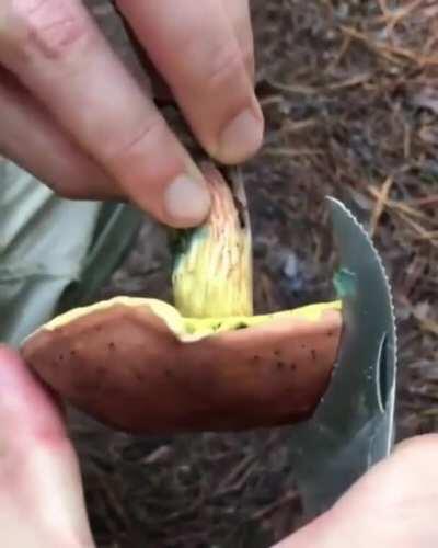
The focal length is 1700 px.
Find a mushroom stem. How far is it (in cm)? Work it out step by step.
Location: (216, 255)
Edge pixels: (207, 317), (220, 173)
Size in the image = sqrt((220 - 207)^2 + (317 - 173)^2) = 145 px
Actual size: about 3.5 cm
Depth = focal length * actual size / size in the image = 1700 * 3.5 / 145 = 41.0 cm
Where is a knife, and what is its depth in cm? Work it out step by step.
Location: (352, 379)
Edge pixels: (327, 509), (365, 230)
Size in the image = sqrt((365 - 327)^2 + (509 - 230)^2) = 282 px
Actual size: about 6.6 cm
Depth = focal length * actual size / size in the image = 1700 * 6.6 / 282 = 39.8 cm
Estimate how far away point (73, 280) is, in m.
0.53
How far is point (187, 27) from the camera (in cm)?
39.7
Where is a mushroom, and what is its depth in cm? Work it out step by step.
Location: (194, 342)
Edge pixels: (34, 368), (341, 316)
Size in the image = sqrt((341 - 34)^2 + (368 - 316)^2) = 311 px
Actual size: about 7.0 cm
Depth = focal length * actual size / size in the image = 1700 * 7.0 / 311 = 38.3 cm
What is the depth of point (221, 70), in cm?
40.4
